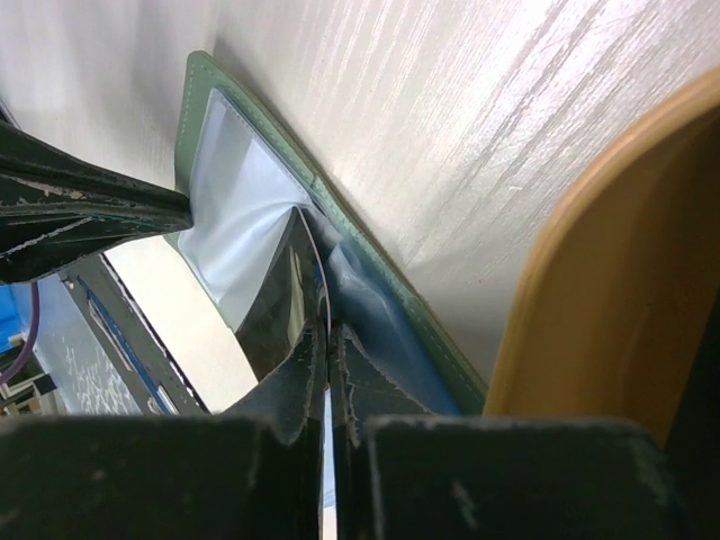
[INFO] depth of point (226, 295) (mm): 198
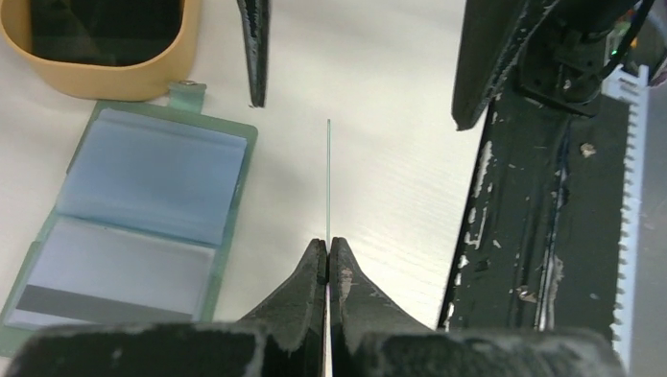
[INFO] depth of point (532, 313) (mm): 267
